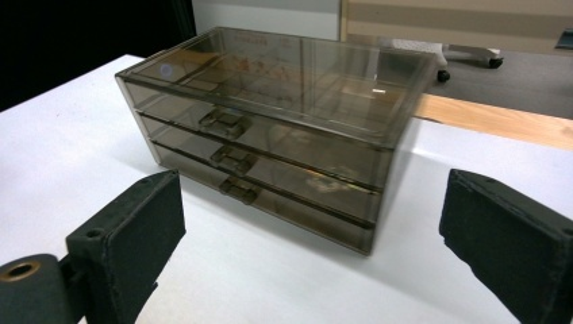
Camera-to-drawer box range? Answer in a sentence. In camera coordinates, the drawer box has a depth of 185mm.
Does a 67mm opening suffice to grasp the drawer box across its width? no
